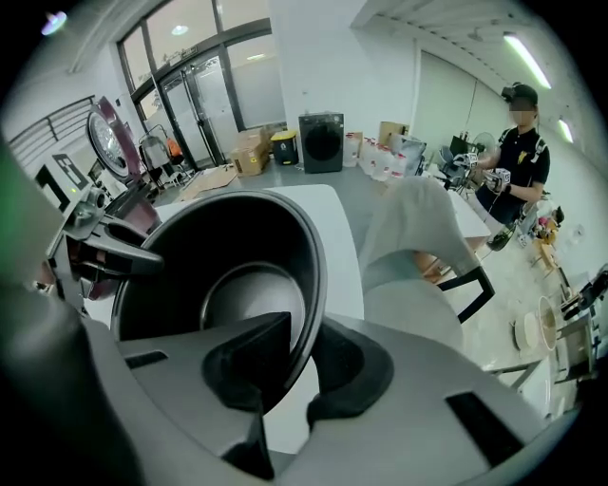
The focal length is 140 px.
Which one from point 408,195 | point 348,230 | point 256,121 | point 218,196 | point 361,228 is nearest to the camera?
point 218,196

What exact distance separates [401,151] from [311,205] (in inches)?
102.86

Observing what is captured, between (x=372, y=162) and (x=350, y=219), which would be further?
(x=372, y=162)

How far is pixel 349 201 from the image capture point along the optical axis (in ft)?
5.325

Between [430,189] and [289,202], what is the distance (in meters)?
0.469

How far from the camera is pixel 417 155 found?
184.3 cm

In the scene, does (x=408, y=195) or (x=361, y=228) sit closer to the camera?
(x=408, y=195)

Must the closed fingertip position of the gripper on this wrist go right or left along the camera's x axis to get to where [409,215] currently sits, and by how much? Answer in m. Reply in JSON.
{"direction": "right", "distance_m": 0.349}

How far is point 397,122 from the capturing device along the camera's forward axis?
75.07 inches

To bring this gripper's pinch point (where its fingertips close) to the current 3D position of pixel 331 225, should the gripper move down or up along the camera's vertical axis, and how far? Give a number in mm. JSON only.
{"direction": "up", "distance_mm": 88}

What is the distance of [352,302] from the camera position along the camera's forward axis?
0.701ft

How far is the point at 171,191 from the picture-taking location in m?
2.664

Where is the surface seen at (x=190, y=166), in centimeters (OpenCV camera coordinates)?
(-276.2, -184.8, 283.0)

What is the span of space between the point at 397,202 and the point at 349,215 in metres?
1.134

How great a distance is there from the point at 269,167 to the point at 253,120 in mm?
1119

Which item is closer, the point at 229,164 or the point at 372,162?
the point at 372,162

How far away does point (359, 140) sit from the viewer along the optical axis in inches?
79.48

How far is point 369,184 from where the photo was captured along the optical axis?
1834 mm

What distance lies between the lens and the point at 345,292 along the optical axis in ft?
0.739

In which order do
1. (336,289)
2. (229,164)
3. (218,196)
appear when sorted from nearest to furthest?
(218,196)
(336,289)
(229,164)

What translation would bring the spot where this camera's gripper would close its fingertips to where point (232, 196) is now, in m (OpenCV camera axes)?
(-0.069, -0.101, 0.040)

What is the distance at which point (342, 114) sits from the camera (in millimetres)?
1467

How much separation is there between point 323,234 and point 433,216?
1.287 ft

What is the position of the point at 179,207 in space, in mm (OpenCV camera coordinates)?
(-517, -140, 493)

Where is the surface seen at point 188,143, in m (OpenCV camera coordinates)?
(-2.636, -2.268, 2.465)

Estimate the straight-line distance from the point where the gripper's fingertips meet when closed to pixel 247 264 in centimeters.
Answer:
10.8

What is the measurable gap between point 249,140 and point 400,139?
2602 mm
